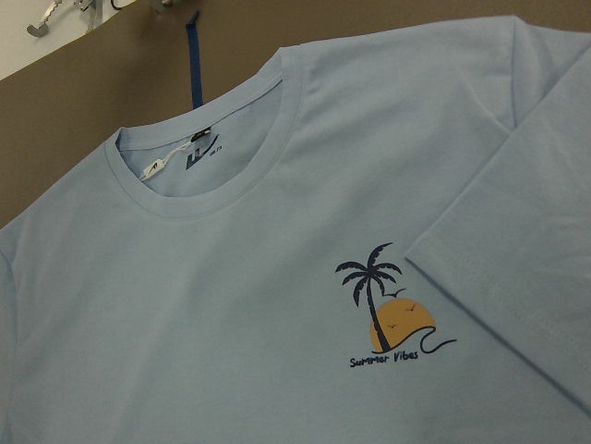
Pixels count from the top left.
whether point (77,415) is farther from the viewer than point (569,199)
Yes.
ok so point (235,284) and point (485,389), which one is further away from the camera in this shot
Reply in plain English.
Probably point (235,284).
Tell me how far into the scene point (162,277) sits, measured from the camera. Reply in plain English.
32.7 centimetres or so.
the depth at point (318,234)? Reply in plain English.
The depth is 28.8 centimetres.
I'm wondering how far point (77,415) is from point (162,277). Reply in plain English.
It comes to 12.1 centimetres.
